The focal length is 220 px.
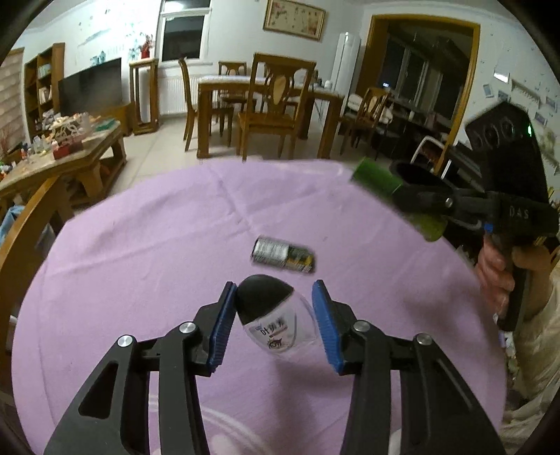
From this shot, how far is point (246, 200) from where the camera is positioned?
0.256 metres

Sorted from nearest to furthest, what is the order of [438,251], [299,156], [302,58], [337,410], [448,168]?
[337,410]
[438,251]
[448,168]
[299,156]
[302,58]

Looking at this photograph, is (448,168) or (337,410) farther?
(448,168)

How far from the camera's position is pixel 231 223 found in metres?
0.224

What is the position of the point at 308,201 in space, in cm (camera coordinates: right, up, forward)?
(4.2, 4.2, 27.6)

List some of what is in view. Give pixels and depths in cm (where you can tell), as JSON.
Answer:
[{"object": "purple tablecloth", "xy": [140, 266], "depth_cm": 16.5}, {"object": "black cap", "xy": [260, 295], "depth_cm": 10.9}, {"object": "low wooden coffee table", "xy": [86, 155]}, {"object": "barcode", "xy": [282, 254], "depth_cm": 20.1}]

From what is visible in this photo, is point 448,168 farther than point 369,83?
No

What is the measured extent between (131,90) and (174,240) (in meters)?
3.240

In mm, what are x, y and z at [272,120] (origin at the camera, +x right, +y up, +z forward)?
(-25, 873, 1524)

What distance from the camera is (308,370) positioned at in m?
0.127

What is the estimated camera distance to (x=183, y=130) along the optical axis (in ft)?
8.289

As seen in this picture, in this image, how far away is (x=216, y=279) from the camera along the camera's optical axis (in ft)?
0.564

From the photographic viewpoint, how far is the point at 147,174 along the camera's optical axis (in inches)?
63.23

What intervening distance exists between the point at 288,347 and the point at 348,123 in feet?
9.856

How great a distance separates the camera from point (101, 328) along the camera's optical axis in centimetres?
11.4

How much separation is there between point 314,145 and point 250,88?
1.534m

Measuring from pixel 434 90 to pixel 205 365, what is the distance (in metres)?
5.597

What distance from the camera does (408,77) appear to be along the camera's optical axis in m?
3.060
